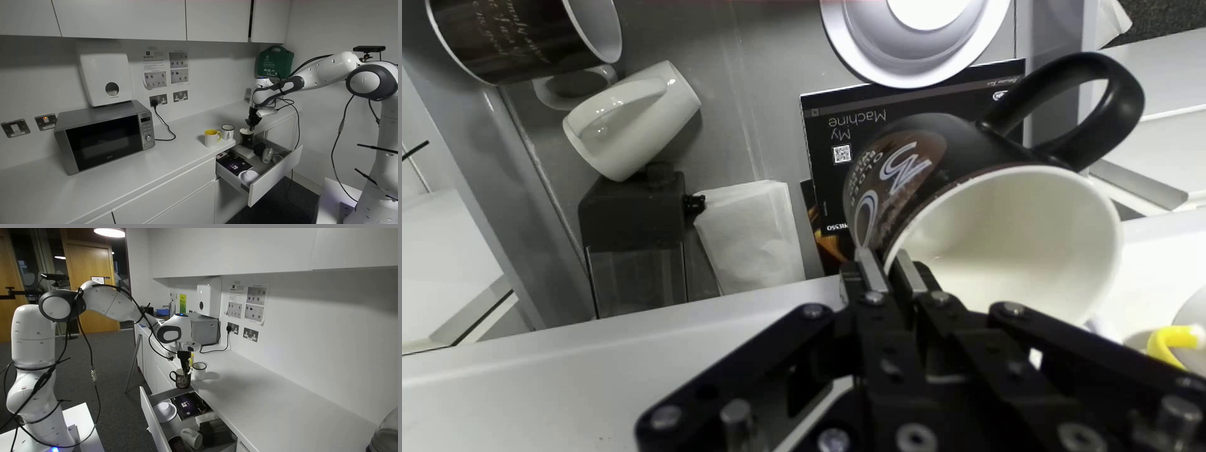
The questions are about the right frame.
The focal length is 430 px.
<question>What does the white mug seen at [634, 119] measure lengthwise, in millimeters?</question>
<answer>107 mm</answer>
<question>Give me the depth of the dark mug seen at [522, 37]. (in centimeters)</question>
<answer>31.1 cm</answer>
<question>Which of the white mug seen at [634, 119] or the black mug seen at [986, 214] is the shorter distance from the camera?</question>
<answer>The black mug</answer>
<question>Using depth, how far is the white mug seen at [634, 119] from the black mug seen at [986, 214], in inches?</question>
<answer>11.0 in</answer>
